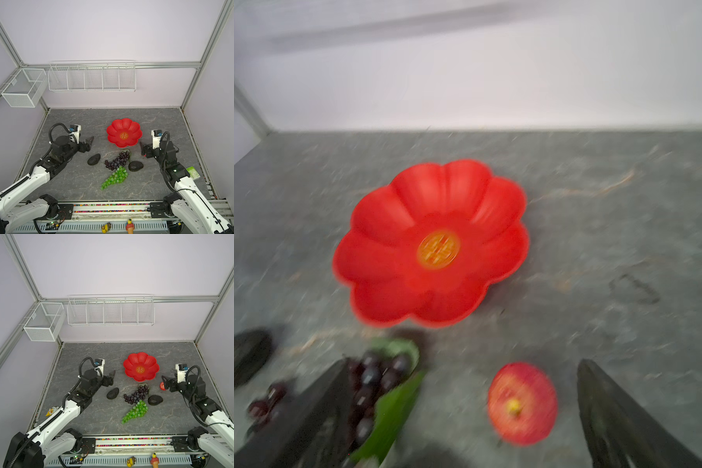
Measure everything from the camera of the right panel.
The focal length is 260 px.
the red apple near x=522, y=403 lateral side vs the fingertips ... right
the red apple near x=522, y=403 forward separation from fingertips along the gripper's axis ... 6.3 cm
